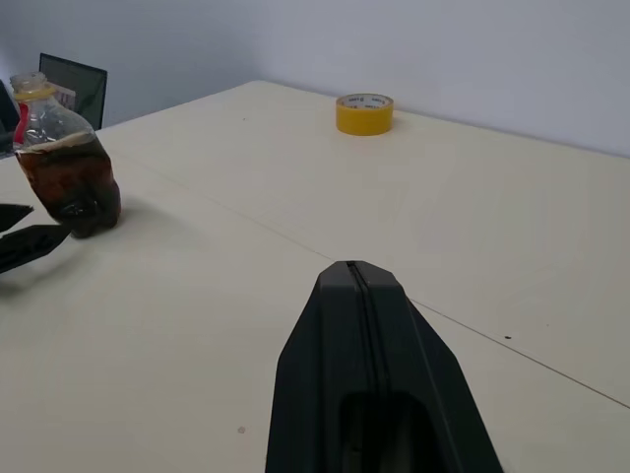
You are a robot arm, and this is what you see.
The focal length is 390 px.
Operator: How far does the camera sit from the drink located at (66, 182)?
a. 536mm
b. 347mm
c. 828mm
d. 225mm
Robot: b. 347mm
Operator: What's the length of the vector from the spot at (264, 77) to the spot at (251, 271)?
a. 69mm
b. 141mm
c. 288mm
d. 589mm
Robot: d. 589mm
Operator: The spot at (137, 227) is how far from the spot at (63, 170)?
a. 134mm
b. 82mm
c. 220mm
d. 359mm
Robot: b. 82mm
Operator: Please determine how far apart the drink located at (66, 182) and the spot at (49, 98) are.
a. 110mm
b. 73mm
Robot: b. 73mm
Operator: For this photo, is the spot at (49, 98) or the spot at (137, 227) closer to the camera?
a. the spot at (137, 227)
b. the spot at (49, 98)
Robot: b. the spot at (49, 98)
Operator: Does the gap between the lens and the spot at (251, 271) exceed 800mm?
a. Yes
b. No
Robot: b. No
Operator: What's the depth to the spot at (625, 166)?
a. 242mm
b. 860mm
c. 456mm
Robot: c. 456mm
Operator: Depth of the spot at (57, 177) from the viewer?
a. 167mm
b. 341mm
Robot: b. 341mm
